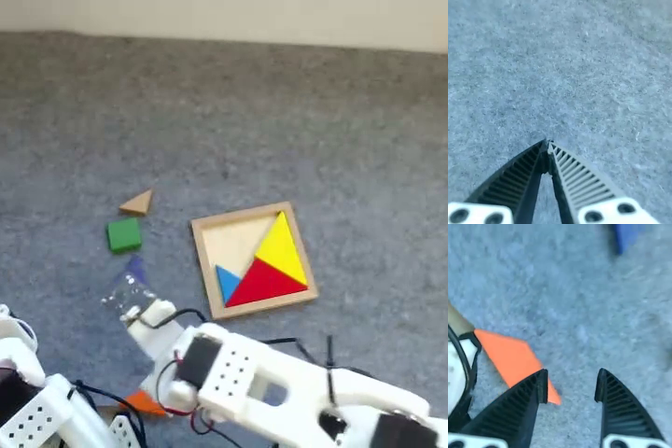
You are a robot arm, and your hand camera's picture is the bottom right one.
> What is the depth value of the orange parallelogram @ x=511, y=359, in centimeters?
13.9 centimetres.
> From where this photo was taken, how far away is the dark-blue triangle @ x=626, y=235, in centimeters?
11.8 centimetres.
> Give the depth of the spot at x=622, y=394 relative to the camera. In centimeters, please.
10.1 centimetres.
> Is it the case that the spot at x=472, y=236 is closer to the camera than the spot at x=615, y=429?
No.
> Depth order question: does the spot at x=618, y=264 come after the spot at x=542, y=408 going away from the camera?
No.
> Give me the direct distance from the dark-blue triangle @ x=626, y=235 to the orange parallelogram @ x=511, y=359. In centimeters, please.
10.1 centimetres.
> depth of the spot at x=453, y=284
In centimeters, please.
13.8 centimetres.
